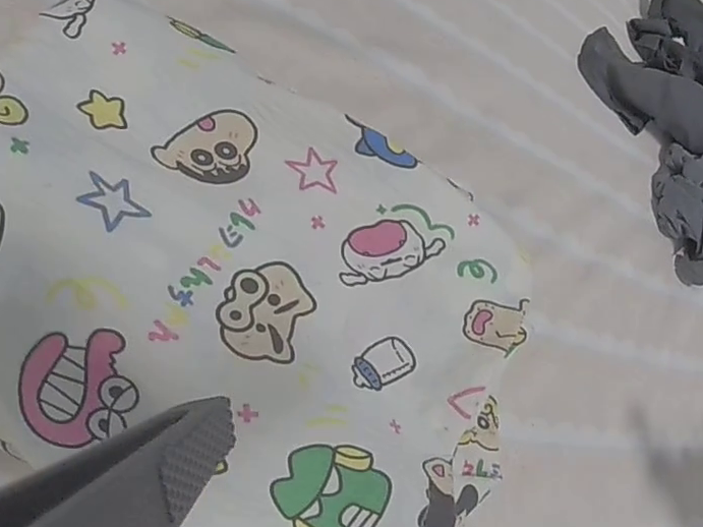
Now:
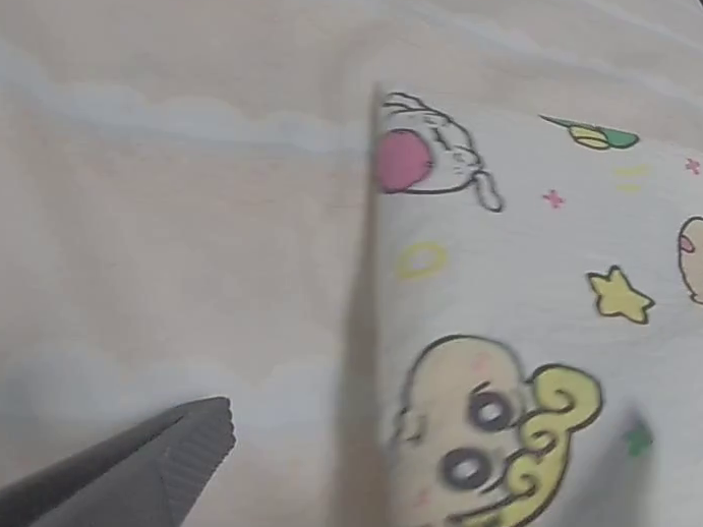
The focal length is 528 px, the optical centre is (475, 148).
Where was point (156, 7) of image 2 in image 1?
out of view
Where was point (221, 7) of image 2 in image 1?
out of view
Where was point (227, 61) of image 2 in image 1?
out of view
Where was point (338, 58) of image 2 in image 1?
out of view
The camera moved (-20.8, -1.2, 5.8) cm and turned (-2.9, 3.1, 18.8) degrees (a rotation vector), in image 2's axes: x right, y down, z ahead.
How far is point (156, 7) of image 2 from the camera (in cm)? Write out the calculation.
In image 1: out of view, so can't triangulate
Estimated depth ≈ 15.5 cm
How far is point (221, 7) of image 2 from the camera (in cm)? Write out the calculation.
In image 1: out of view, so can't triangulate
Estimated depth ≈ 17.1 cm
